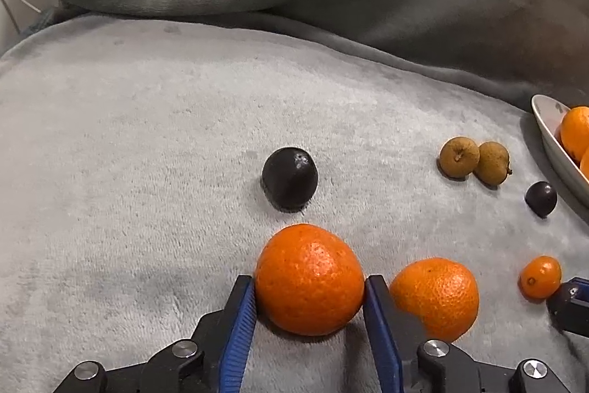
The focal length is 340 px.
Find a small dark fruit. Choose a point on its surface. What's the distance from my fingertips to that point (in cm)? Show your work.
Where the fingertips would meet: pixel (309, 284), depth ≈ 13.1 cm
Small dark fruit: pixel (288, 173), depth ≈ 14.7 cm
Ahead = object depth - fingertip depth = 14.7 - 13.1 = 1.6 cm
Right of the fingertips ≈ -0.9 cm
Down from the fingertips ≈ -4.5 cm
Total distance = √(ahead² + right² + down²) = √(1.6² + (-0.9)² + (-4.5)²) = 4.9 cm
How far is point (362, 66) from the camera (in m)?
0.264
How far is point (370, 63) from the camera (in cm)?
27.3
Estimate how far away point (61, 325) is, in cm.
9.0
